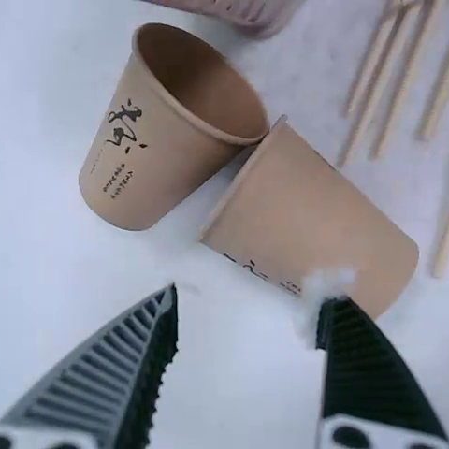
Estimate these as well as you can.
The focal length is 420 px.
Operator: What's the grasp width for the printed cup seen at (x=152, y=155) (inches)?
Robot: 2.3in wide.
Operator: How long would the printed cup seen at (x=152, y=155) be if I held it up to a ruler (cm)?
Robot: About 9.7cm.
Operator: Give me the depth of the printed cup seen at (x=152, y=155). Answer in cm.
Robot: The printed cup seen at (x=152, y=155) sits about 18.4cm away.
